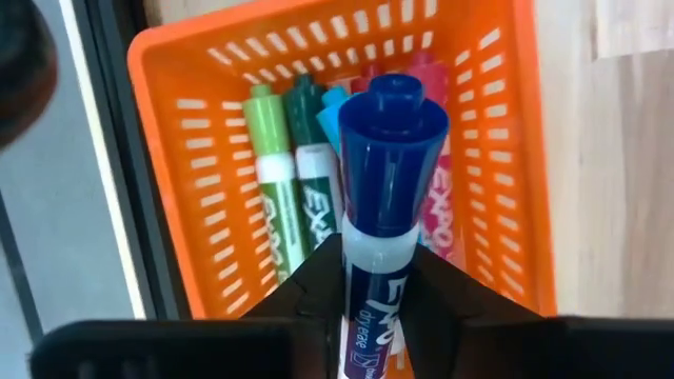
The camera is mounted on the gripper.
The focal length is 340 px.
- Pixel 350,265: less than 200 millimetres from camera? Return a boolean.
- true
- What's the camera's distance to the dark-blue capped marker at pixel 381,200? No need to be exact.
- 64 millimetres
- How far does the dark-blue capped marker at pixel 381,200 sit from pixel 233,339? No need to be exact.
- 37 millimetres
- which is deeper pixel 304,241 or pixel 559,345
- pixel 304,241
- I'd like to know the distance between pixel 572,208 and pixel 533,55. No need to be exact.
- 85 millimetres
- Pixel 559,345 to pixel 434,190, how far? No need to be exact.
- 89 millimetres
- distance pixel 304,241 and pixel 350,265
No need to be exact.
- 64 millimetres
